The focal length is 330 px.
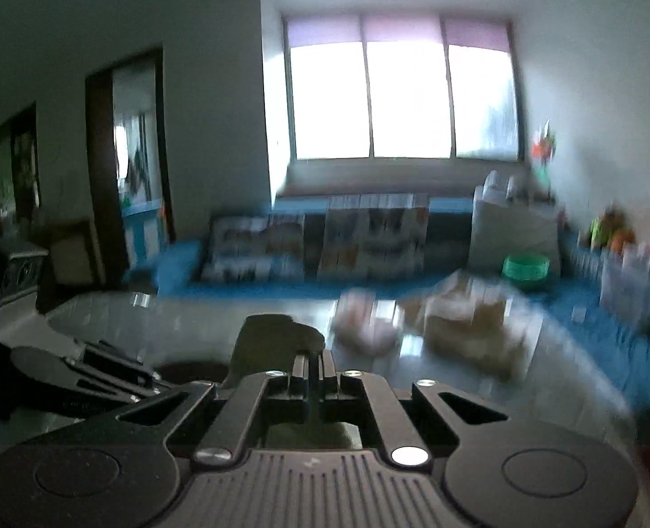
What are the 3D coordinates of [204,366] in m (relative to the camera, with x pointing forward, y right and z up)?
(0.525, -0.204, -0.174)

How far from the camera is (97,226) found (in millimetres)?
2411

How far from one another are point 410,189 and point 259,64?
54.77 inches

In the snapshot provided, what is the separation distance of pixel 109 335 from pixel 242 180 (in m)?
1.70

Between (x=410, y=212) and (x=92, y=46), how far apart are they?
302.4 centimetres

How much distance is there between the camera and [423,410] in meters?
0.08

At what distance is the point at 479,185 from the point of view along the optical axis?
98.06 inches

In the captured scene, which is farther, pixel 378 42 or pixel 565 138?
pixel 378 42

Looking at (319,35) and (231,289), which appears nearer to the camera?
(231,289)

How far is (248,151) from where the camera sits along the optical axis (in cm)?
211.2

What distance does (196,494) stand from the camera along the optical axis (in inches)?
1.65

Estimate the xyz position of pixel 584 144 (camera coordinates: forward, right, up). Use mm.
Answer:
(1560, 1665, 778)

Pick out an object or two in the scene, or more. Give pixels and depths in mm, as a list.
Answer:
- blue bench [176, 257]: 1788 mm

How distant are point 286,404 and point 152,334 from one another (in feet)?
2.19

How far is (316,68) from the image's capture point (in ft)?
8.43

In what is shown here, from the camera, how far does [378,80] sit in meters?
2.54

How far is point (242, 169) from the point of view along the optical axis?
2.15 meters

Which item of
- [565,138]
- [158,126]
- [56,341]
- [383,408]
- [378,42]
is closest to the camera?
[383,408]
